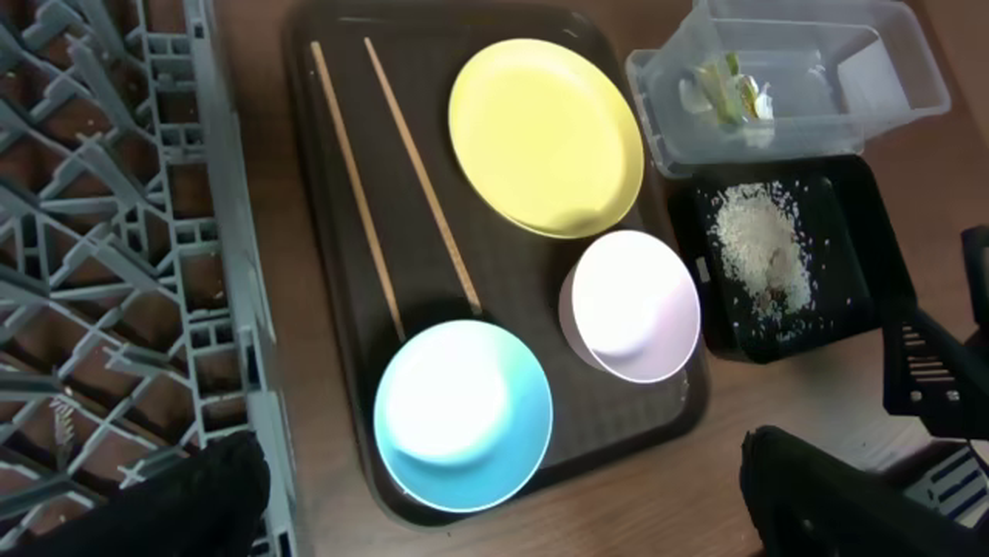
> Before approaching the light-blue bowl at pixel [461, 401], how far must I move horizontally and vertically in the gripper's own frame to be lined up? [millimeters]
left by 27; down by 169
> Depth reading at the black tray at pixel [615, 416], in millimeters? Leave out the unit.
414
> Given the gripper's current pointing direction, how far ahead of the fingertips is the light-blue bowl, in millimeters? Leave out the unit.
219
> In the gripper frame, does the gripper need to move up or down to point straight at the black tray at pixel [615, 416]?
down
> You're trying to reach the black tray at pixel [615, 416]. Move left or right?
right
